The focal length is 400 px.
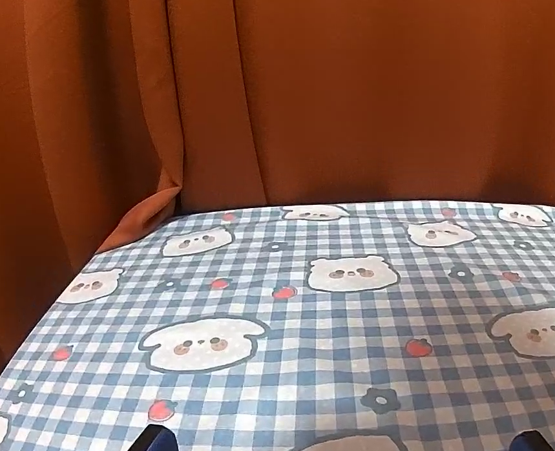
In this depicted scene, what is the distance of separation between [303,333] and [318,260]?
0.141m

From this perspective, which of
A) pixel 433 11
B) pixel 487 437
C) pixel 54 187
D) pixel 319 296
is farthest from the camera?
pixel 54 187

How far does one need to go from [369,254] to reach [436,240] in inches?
3.99

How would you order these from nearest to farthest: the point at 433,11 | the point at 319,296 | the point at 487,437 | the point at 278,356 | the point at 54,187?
the point at 487,437, the point at 278,356, the point at 319,296, the point at 433,11, the point at 54,187

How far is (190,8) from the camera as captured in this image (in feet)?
1.597

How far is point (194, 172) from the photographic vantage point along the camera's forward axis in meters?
0.610

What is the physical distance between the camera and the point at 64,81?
1.767 ft

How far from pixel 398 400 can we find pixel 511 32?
549 millimetres

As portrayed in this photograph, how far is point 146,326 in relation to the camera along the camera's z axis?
0.388 m

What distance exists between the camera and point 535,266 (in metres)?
0.424

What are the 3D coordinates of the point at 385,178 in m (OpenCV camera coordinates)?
(0.168, -0.079, 0.617)

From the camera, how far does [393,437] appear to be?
236 millimetres

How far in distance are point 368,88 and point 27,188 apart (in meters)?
0.554

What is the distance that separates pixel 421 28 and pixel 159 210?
466 millimetres

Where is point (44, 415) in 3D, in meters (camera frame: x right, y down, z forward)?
(-0.215, 0.151, 0.281)

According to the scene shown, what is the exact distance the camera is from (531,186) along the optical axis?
586 mm

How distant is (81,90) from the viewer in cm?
56.8

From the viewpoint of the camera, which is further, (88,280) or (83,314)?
(88,280)

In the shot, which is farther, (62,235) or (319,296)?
(62,235)

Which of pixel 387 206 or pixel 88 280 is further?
pixel 387 206

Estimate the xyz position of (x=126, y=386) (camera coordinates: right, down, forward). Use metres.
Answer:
(-0.137, 0.131, 0.310)

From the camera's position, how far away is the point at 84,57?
0.555m

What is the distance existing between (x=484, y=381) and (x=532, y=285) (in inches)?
7.19
